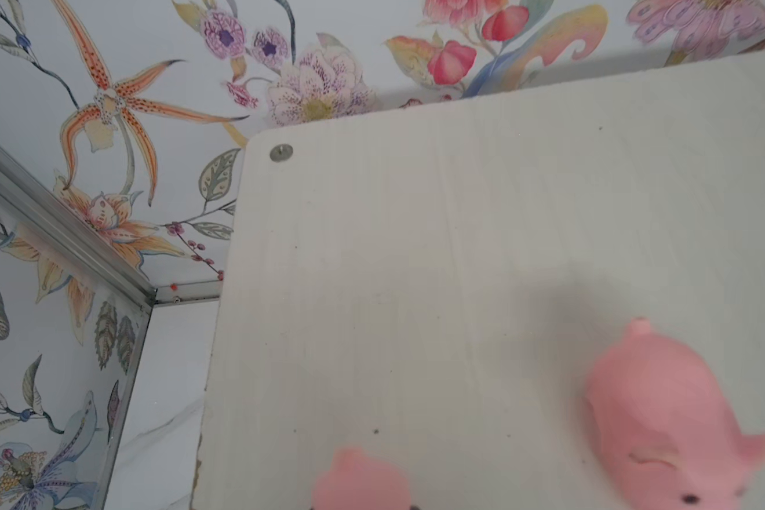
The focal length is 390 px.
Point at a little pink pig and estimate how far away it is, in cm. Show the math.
Location: (678, 456)
Edges: (619, 490), (717, 384)
Apparent size = sqrt((717 - 619)^2 + (490 - 384)^2) = 144 px
Actual size: about 3.5 cm
Distance from the camera = focal length * actual size / apparent size = 390 * 3.5 / 144 = 9.5 cm
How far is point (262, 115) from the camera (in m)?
0.407
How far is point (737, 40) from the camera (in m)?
0.366
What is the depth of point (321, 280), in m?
0.159
